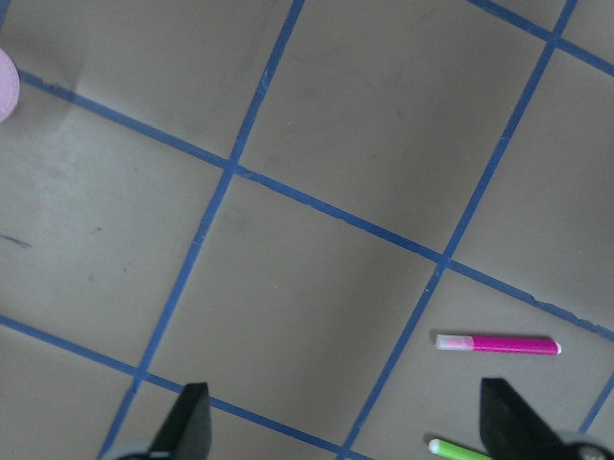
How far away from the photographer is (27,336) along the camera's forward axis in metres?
0.46

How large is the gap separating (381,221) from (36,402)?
41.1 cm

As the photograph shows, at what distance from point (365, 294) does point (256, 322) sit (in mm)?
117

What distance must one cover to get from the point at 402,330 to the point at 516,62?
29.0cm

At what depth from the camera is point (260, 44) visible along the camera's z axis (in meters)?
0.42

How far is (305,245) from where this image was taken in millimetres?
454

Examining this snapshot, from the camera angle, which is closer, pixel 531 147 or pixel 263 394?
pixel 531 147

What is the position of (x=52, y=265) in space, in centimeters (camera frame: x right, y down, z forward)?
(-25.8, 3.6, 44.8)

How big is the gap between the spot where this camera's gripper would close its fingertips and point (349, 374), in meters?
0.34

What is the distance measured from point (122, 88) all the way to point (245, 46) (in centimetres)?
12.3

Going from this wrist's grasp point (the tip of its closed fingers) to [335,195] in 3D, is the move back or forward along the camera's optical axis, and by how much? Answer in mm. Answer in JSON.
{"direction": "forward", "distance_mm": 286}

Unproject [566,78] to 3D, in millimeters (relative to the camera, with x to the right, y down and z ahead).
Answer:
(252, -149, 436)

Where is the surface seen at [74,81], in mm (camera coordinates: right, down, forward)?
(-221, -140, 419)

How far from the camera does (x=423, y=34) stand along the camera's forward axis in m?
0.42

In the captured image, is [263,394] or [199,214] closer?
[199,214]

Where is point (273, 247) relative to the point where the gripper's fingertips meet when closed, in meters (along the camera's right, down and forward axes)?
(-0.047, -0.040, 0.293)

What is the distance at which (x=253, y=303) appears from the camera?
1.516 ft

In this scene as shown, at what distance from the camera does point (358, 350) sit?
475 millimetres

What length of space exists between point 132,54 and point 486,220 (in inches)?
15.04

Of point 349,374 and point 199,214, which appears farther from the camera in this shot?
point 349,374

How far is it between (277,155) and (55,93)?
217mm

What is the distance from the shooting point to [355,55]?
1.394 feet

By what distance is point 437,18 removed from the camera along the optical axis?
0.42 metres

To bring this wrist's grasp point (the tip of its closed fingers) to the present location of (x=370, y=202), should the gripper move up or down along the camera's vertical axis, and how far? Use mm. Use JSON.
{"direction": "up", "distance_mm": 85}

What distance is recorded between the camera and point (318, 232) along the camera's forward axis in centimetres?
45.2
